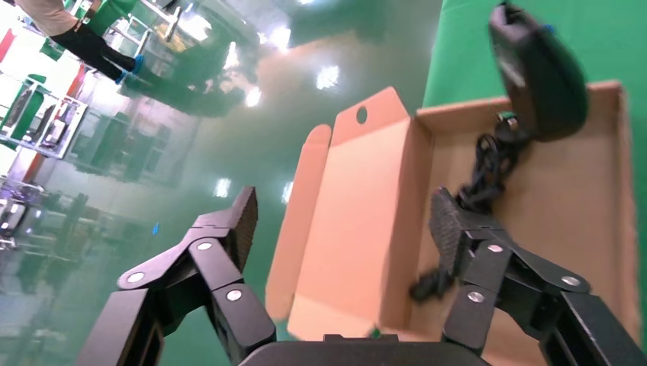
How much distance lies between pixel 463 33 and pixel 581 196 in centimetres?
26.9

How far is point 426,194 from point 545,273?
299mm

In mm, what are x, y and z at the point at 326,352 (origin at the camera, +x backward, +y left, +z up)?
(-74, -1, -37)

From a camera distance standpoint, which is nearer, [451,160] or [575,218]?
[575,218]

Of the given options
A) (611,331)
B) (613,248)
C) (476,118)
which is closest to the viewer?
(611,331)

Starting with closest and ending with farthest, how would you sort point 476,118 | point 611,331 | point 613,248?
point 611,331 < point 613,248 < point 476,118

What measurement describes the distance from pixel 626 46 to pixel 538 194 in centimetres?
17.2

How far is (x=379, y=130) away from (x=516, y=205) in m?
0.186

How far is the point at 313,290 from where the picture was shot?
0.425 meters

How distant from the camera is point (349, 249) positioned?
405 mm

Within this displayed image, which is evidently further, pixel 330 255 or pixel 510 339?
pixel 330 255

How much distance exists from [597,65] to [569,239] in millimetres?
185

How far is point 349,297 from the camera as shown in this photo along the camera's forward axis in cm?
37.3

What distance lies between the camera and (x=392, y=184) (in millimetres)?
383

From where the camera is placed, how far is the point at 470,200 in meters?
0.334

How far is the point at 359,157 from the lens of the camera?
0.454 m

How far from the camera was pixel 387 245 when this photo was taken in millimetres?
359

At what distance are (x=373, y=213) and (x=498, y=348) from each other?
180 mm

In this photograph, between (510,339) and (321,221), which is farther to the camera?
(321,221)

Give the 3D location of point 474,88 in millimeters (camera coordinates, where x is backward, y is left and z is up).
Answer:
(-410, -187, 122)

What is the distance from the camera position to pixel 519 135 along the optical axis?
326mm

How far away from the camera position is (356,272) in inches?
15.00

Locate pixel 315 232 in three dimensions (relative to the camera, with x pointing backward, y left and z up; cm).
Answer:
(-46.7, 1.2, -6.5)
